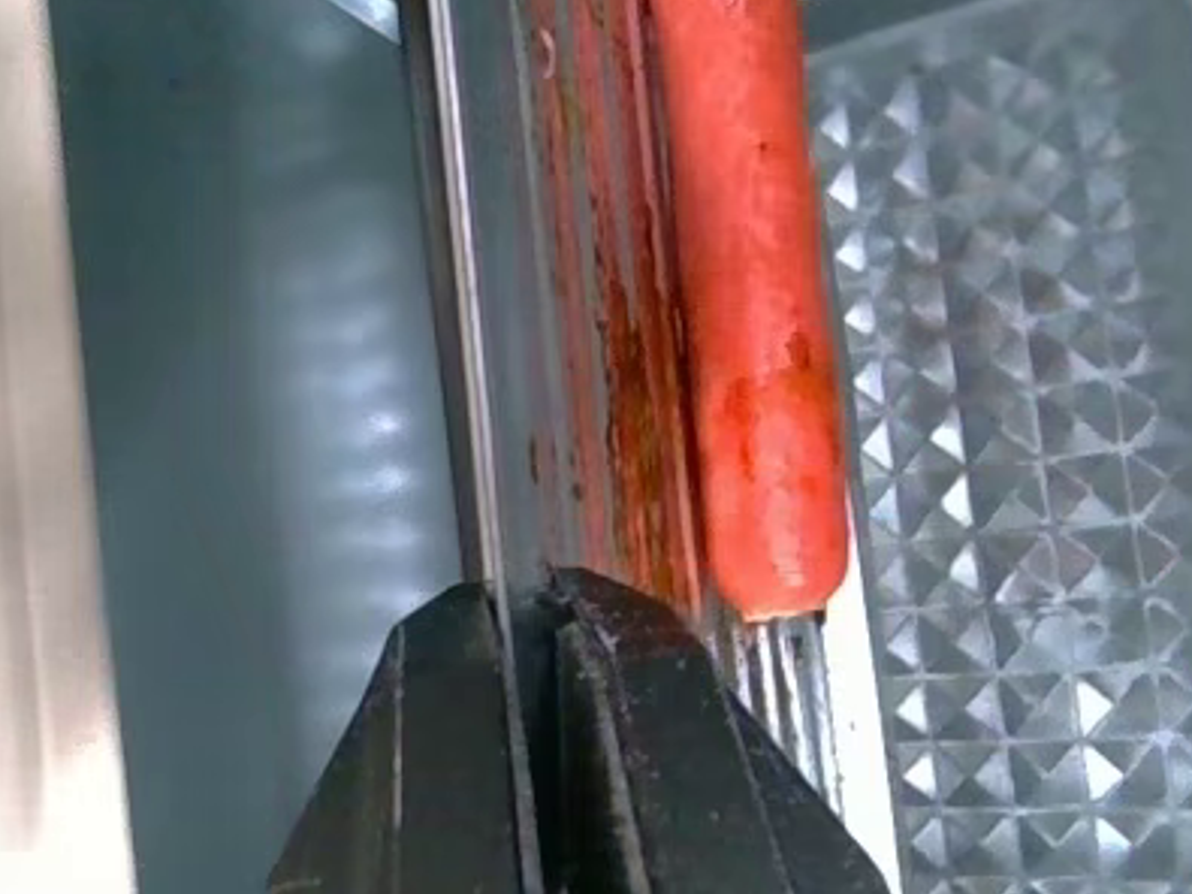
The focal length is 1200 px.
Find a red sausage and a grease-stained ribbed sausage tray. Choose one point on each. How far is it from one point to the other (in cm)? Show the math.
Red sausage: at (746, 240), depth ≈ 13.2 cm
Grease-stained ribbed sausage tray: at (586, 240), depth ≈ 11.5 cm
Difference across the image ≈ 2.0 cm
Depth difference = 13.2 − 11.5 = 1.7 cm
Distance = √(difference across the image² + depth difference²) = √(2.0² + 1.7²) = 2.6 cm
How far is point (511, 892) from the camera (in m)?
0.063
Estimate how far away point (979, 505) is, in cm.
27.5
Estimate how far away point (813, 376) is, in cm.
13.2
